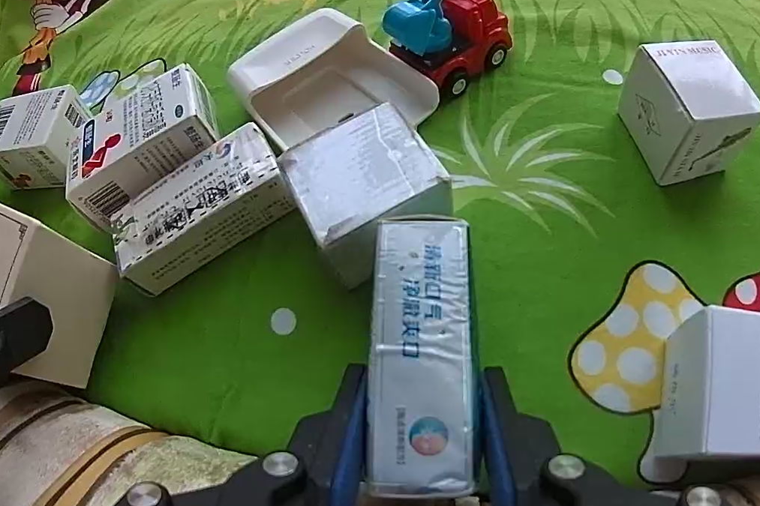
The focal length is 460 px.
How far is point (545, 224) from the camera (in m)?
0.17
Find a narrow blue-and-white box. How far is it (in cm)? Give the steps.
Location: (422, 361)
Endpoints: (369, 358), (475, 358)
Apparent span = 475 - 369 = 106 px
True span ≈ 2.5 cm
Depth = focal length × true span / apparent span = 460 × 2.5 / 106 = 10.8 cm
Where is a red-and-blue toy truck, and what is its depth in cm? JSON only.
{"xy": [454, 35], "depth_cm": 18.1}
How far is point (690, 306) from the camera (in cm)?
14.6
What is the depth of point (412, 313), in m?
0.11
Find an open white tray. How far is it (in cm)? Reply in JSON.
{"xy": [330, 84], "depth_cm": 19.6}
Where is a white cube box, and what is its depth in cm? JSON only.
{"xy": [690, 121], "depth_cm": 13.2}
